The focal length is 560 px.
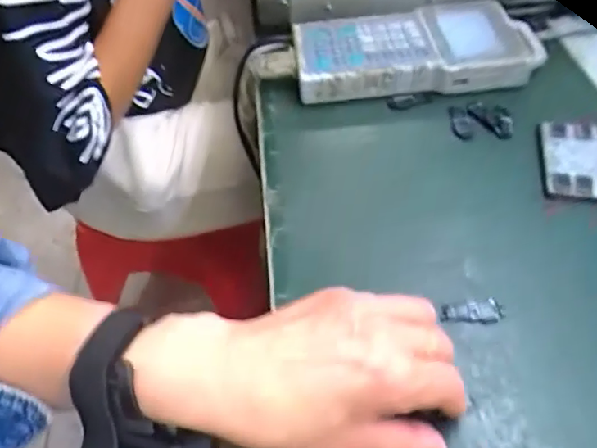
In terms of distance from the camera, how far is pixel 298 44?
0.506 m

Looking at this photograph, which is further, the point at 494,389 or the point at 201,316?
the point at 494,389

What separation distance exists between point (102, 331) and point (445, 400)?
0.169 metres

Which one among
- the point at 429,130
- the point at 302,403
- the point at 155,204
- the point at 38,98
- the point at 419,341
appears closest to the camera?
the point at 302,403

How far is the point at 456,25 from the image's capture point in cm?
50.9

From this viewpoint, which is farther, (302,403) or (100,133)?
(100,133)

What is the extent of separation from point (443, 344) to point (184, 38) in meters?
0.594

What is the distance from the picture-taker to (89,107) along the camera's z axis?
558 millimetres

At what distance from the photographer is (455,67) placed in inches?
18.88

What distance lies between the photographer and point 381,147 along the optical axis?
0.476 meters

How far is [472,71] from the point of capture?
1.595ft

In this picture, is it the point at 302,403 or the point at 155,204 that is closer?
the point at 302,403

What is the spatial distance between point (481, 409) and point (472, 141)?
0.783 feet

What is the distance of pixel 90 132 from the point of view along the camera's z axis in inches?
22.46

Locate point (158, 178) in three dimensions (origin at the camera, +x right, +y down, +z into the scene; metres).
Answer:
(-0.164, -0.054, 0.651)

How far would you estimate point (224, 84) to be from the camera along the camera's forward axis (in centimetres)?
72.0

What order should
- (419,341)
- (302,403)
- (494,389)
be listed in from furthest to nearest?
(494,389) > (419,341) > (302,403)

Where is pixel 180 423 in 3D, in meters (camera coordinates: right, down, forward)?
(-0.054, 0.091, 0.256)

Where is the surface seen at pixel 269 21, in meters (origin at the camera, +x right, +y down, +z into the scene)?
(-0.031, -0.214, 0.589)

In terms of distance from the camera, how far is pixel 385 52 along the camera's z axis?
1.661ft

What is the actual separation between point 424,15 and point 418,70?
0.300ft

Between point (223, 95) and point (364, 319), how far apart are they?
1.709 feet

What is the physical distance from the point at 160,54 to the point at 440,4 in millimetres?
381
